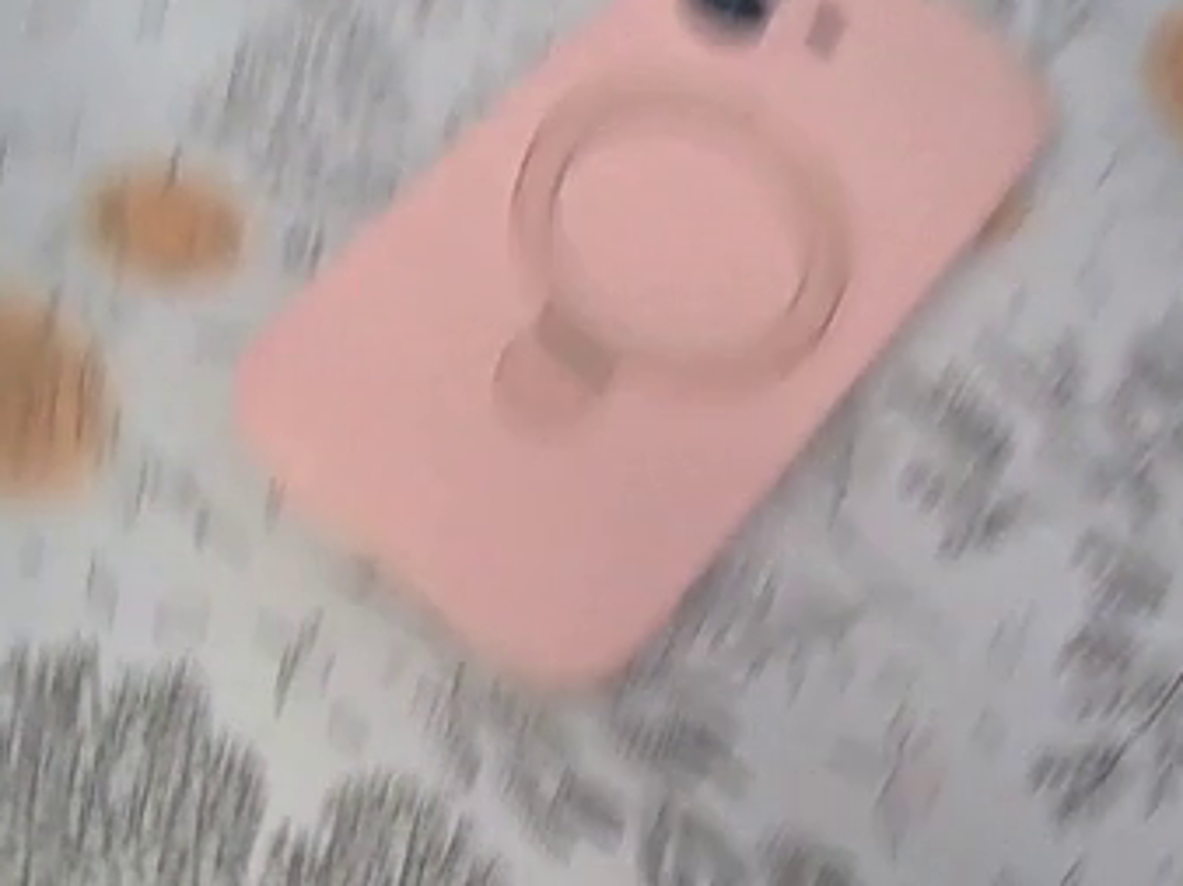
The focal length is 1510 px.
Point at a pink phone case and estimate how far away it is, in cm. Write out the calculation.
Pixel: (551, 369)
Opposite edges: (474, 128), (821, 417)
Apparent span = √((821 − 474)² + (417 − 128)²) = 452 px
Actual span ≈ 7.4 cm
Distance from the camera = focal length × actual span / apparent span = 1510 × 7.4 / 452 = 24.7 cm
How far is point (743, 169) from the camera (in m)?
0.254
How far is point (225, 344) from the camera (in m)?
0.236
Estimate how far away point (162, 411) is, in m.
0.231
